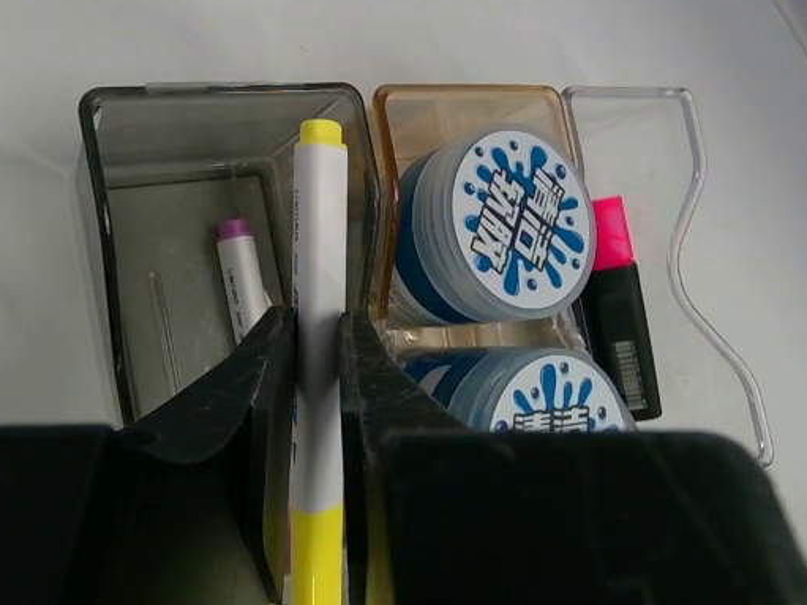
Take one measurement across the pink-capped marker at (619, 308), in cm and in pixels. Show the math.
Real size ≈ 2.6 cm
Opposite edges: (585, 315), (643, 305)
Size in the image = √((643 − 585)² + (315 − 305)²) = 59 px
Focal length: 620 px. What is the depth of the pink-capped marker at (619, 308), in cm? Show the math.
Distance from the camera = focal length × real size / size in the image = 620 × 2.6 / 59 = 27.3 cm
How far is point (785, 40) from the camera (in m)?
0.434
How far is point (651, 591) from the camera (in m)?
0.029
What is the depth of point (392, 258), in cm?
19.3
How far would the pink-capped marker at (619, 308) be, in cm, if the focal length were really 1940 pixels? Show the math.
Distance from the camera = focal length × real size / size in the image = 1940 × 2.6 / 59 = 85.5 cm
